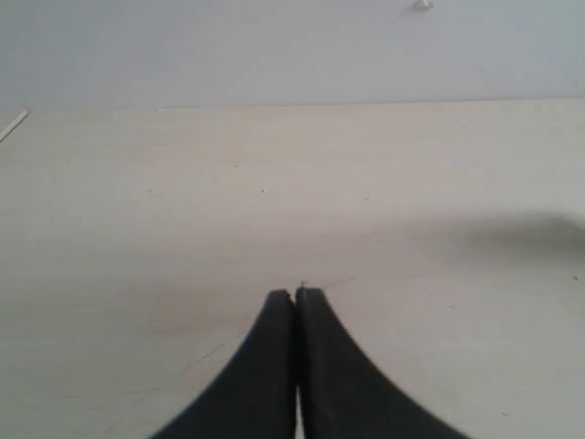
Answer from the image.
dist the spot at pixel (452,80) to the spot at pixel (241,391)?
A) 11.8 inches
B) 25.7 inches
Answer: B)
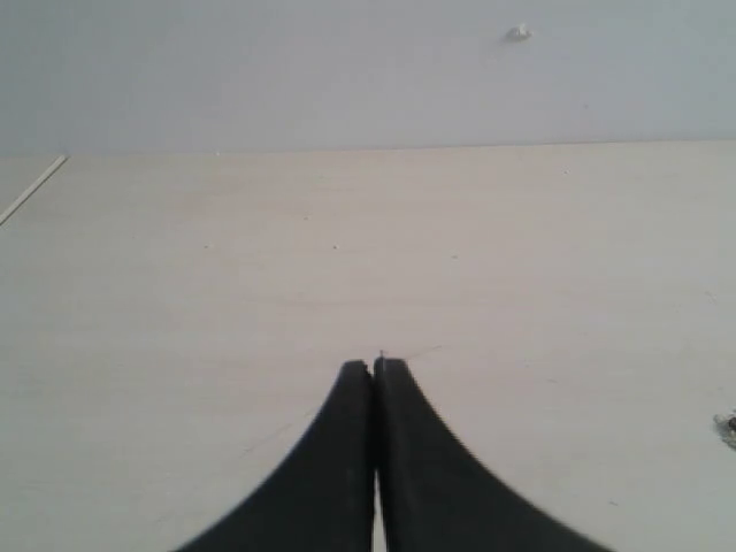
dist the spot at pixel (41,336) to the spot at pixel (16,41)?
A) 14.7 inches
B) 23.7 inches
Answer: A)
